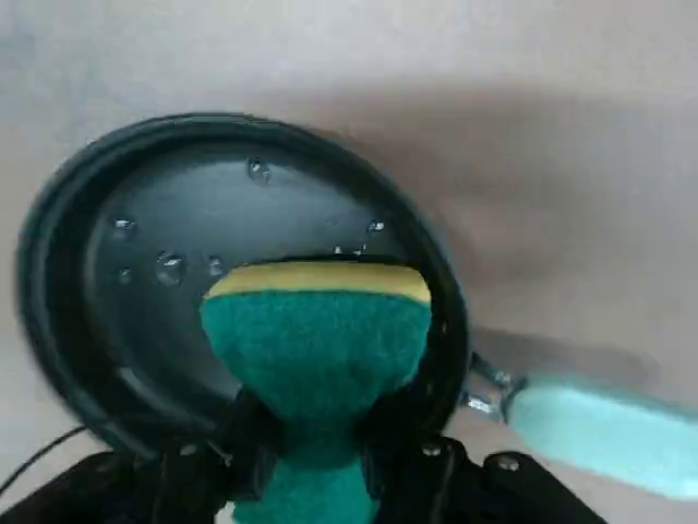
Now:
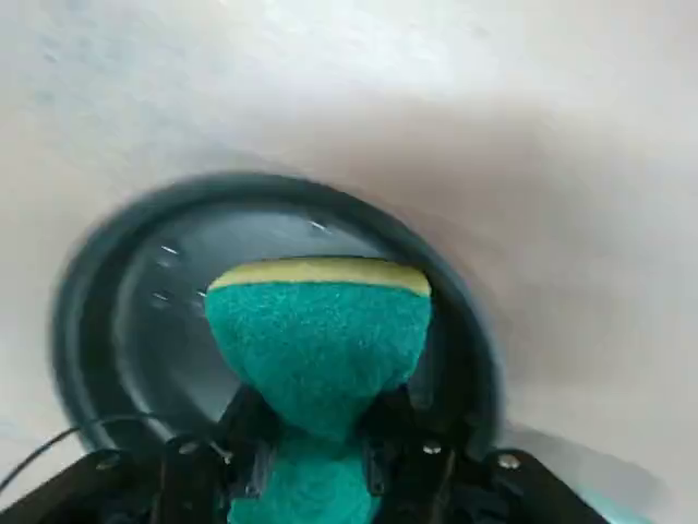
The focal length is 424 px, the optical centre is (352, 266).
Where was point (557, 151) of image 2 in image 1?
[469, 36]
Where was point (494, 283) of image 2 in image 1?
[439, 189]
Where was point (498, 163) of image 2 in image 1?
[414, 63]
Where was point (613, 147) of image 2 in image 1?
[524, 20]
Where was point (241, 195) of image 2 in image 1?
[169, 149]
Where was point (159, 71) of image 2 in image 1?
[66, 43]
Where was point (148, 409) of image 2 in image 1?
[141, 387]
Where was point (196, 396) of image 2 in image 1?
[183, 366]
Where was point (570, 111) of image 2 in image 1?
out of view
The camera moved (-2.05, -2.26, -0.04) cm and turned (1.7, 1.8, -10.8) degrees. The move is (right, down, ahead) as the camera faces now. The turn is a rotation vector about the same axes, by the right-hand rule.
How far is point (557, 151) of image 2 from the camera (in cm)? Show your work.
Same point in image 1: (469, 36)
Lens distortion: small
Corrected for the turn = (469, 36) rotated by (-1.7, -1.8, 10.8) degrees = (492, 78)
Disparity in y = 78 - 151 = -73 px
Pixels from centre = 78 - 266 = -188 px
Depth = (focal length * move down - pixels from centre * move ahead) / disparity = (424 * (-2.26) - (-188) * (-0.04)) / (-73) = (-958.24 - 7.52) / (-73) = -965.76 / (-73) = 13.2 cm
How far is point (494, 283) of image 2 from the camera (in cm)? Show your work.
Same point in image 1: (439, 189)
Lens distortion: small
Corrected for the turn = (439, 189) rotated by (-1.7, -1.8, 10.8) degrees = (436, 218)
Disparity in y = 218 - 283 = -65 px
Pixels from centre = 218 - 266 = -48 px
Depth = (focal length * move down - pixels from centre * move ahead) / disparity = (424 * (-2.26) - (-48) * (-0.04)) / (-65) = (-958.24 - 1.92) / (-65) = -960.16 / (-65) = 14.8 cm
